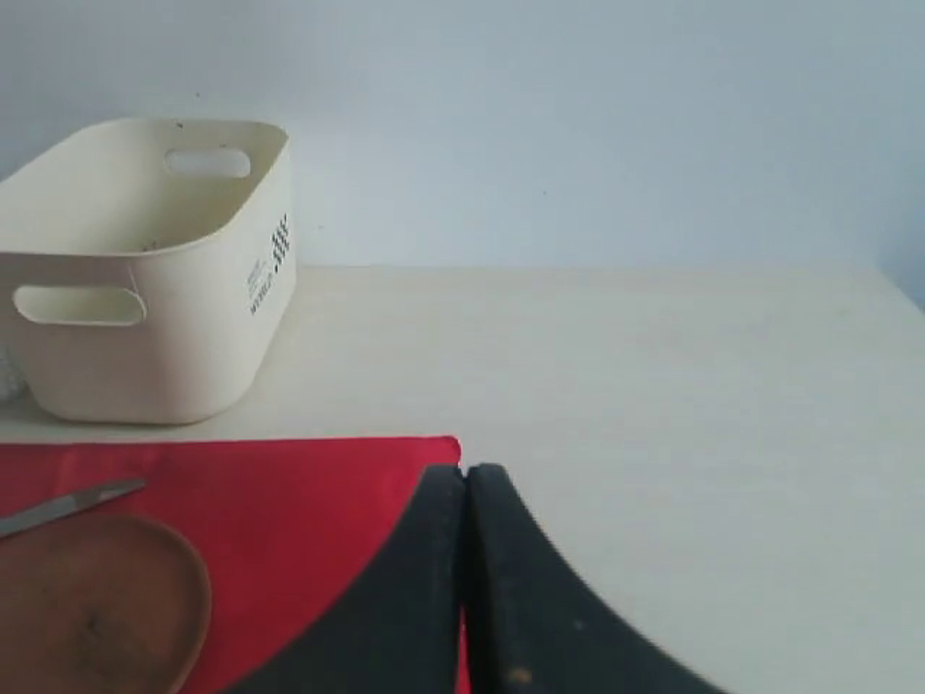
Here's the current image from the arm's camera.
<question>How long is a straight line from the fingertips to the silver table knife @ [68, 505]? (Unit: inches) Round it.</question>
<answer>16in in a straight line.</answer>
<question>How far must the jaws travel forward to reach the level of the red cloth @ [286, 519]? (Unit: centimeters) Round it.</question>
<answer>About 26cm, forward only.</answer>
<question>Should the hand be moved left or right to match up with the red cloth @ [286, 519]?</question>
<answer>Should be left.</answer>
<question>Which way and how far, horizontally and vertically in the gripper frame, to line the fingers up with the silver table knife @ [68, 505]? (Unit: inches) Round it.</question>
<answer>The gripper should go 9in left and 7in down.</answer>
